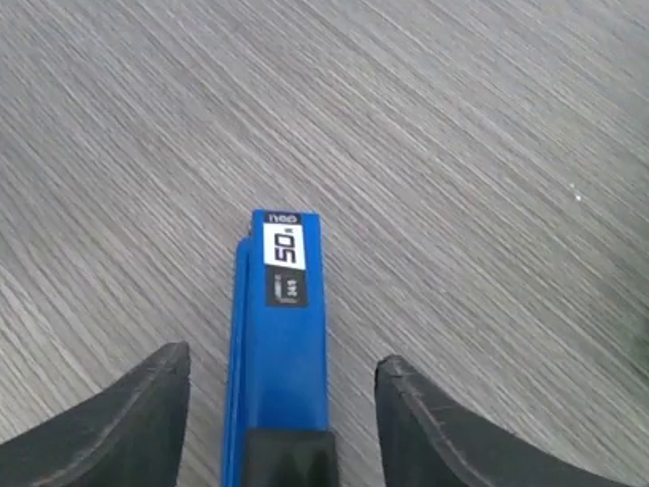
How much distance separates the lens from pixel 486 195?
27.5 cm

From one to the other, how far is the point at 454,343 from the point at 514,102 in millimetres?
130

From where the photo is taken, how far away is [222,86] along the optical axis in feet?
0.922

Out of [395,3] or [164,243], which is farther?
[395,3]

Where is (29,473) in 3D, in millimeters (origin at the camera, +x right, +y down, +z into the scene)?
(-35, 27, 69)

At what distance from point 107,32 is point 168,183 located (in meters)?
0.087

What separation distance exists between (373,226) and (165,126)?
0.098 m

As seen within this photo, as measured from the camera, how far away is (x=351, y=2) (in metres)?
0.319

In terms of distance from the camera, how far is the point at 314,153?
0.889 feet

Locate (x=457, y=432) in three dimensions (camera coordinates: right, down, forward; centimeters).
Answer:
(2.0, 2.8, 9.1)

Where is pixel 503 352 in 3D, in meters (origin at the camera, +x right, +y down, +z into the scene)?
(0.068, 0.042, 0.240)

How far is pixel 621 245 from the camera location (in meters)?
0.273

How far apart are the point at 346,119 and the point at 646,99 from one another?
154 millimetres

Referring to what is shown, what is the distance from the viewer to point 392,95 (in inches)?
11.55

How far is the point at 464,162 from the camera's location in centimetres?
28.1

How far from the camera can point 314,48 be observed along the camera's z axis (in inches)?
11.81

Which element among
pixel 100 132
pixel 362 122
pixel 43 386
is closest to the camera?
pixel 43 386

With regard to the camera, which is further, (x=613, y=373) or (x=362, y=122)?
(x=362, y=122)

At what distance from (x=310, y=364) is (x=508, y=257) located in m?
0.119

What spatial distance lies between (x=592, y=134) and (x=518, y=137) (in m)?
0.038

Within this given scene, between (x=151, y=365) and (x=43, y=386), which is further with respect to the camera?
(x=43, y=386)

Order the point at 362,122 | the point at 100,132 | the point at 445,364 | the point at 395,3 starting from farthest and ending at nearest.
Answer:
1. the point at 395,3
2. the point at 362,122
3. the point at 100,132
4. the point at 445,364

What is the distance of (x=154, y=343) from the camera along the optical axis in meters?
0.220
